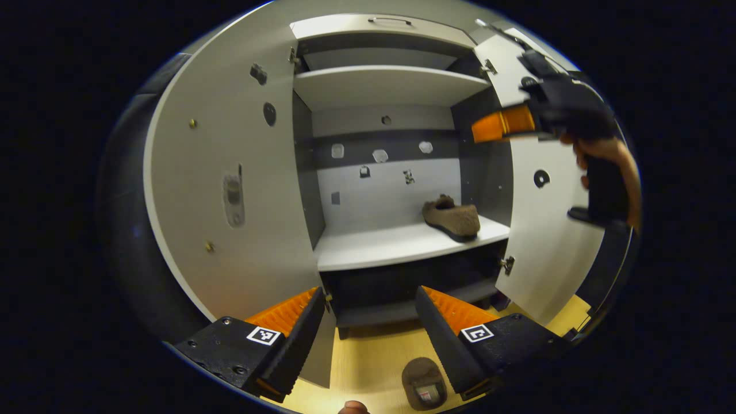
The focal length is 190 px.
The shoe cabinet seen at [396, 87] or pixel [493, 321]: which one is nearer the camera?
Pixel [493, 321].
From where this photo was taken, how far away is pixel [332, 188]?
55.0cm.
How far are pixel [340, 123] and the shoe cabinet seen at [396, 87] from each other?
21.1cm.
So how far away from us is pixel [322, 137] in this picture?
50.8cm.
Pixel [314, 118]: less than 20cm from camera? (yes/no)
No.
